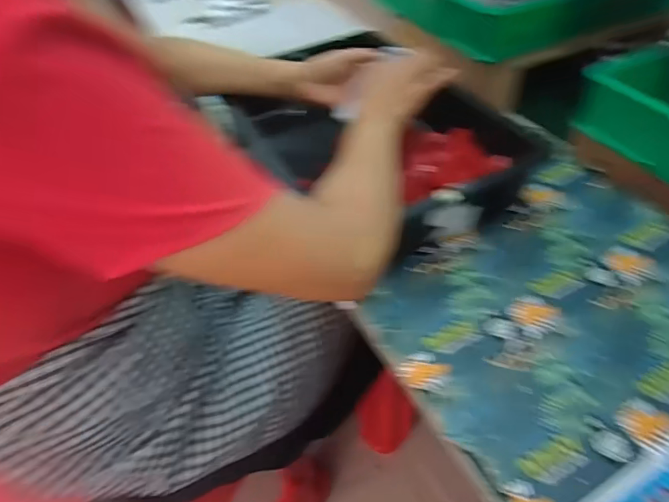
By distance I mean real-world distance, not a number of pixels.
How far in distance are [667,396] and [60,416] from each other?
544mm

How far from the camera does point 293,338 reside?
0.595 m

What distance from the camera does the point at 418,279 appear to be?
532 millimetres

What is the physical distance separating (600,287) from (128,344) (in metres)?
0.496

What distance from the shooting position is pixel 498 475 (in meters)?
0.379

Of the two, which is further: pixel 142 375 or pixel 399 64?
pixel 399 64

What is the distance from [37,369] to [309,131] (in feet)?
1.683

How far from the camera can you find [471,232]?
57.1 centimetres

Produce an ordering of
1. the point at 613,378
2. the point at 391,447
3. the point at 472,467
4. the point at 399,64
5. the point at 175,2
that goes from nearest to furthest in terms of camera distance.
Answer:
1. the point at 472,467
2. the point at 613,378
3. the point at 399,64
4. the point at 391,447
5. the point at 175,2

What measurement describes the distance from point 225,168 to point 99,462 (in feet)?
1.067

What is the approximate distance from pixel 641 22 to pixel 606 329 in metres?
0.611

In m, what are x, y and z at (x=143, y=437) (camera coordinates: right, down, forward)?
(-0.192, 0.188, 0.470)

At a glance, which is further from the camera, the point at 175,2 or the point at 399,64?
the point at 175,2

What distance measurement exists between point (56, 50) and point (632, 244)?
0.594m

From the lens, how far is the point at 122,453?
1.511 feet

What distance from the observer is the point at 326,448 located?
3.364 feet

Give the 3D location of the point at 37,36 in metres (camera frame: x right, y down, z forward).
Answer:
(-0.146, -0.106, 0.233)

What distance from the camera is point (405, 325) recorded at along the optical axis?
49.2 centimetres

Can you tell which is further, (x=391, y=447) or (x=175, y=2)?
(x=175, y=2)

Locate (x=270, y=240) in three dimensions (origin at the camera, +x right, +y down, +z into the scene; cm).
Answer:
(-4.5, -0.7, 32.6)

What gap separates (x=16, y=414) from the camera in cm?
39.2

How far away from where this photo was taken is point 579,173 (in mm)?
626

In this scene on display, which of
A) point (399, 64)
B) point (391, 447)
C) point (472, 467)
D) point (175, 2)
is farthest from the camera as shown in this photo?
point (175, 2)
